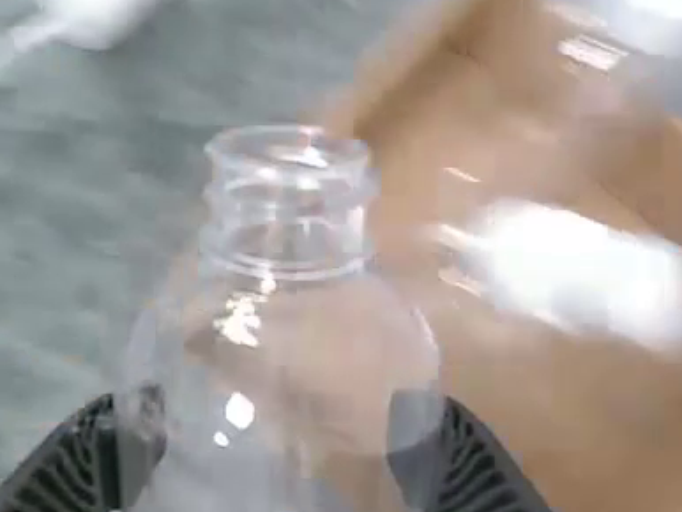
Question: Distance of pixel [197, 67] from camera < 20 cm?
Answer: nope

Question: Quick one: depth of pixel [269, 106] in cm?
Answer: 29.7 cm

Question: I need the actual distance from pixel [197, 67] to pixel [68, 128], not the on-screen one. In cm, please.
Answer: 5.2 cm

Question: Between pixel [25, 417] and pixel [610, 147], what's closest to the camera?
Answer: pixel [25, 417]

